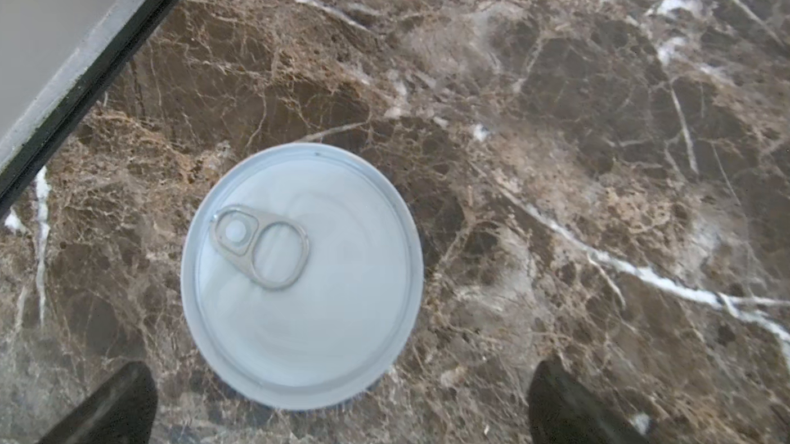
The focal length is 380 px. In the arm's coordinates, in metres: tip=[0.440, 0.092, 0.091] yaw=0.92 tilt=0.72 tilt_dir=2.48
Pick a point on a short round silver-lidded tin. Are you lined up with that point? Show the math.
Short round silver-lidded tin: pixel (301, 278)
Spot straight below the gripper: (335, 370)
Offset right in the image ≈ -0.010 m
Offset up in the image ≈ 0.025 m
Image right, in the arm's axes = (cos(yaw), sin(yaw)) = (cos(0.92), sin(0.92)) = (0.606, 0.796)
Image up, in the arm's axes = (-sin(yaw), cos(yaw)) = (-0.796, 0.606)
Move = offset right × image right + offset up × image up = -0.010 × (0.606, 0.796) + 0.025 × (-0.796, 0.606) = (-0.026, 0.007) m
New position = tip + move = (0.440, 0.092) + (-0.026, 0.007) = (0.414, 0.099) m
Distance to move = √((-0.026)² + 0.007²) = 0.027 m
Lined up (within 0.02 m)? 0.027 ≥ 0.02, so no
